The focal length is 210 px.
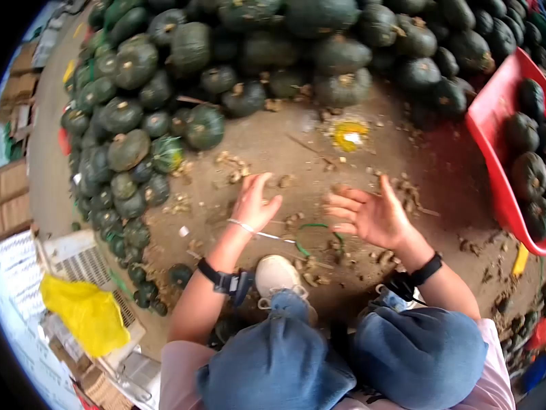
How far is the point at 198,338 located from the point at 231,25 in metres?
0.492

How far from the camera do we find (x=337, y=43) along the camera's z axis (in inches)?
10.18

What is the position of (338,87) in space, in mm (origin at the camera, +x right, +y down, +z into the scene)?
(119, -225, 340)

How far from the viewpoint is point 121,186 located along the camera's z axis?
17.61 inches

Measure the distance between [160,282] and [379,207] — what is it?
0.715m

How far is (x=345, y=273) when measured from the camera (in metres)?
0.480

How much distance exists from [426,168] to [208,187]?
53.3 cm

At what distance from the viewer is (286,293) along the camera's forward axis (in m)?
0.430

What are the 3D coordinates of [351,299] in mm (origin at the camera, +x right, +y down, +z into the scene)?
(203, 257, 495)

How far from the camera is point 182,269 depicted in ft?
1.781

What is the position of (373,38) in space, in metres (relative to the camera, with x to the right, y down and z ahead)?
(0.153, -0.272, 0.230)

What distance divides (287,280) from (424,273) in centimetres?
30.9

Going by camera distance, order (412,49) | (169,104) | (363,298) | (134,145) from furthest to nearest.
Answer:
(363,298) → (169,104) → (134,145) → (412,49)

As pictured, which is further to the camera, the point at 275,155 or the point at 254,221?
the point at 275,155

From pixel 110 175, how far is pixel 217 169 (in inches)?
11.84

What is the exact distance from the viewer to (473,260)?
388 mm

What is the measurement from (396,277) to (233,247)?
0.291m

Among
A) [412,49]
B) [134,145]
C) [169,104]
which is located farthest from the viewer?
[169,104]

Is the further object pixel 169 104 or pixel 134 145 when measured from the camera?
pixel 169 104

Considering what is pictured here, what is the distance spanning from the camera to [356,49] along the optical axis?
0.842 feet

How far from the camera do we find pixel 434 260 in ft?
0.855

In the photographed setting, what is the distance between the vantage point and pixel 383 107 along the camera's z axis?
380 millimetres

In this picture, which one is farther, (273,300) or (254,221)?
(273,300)
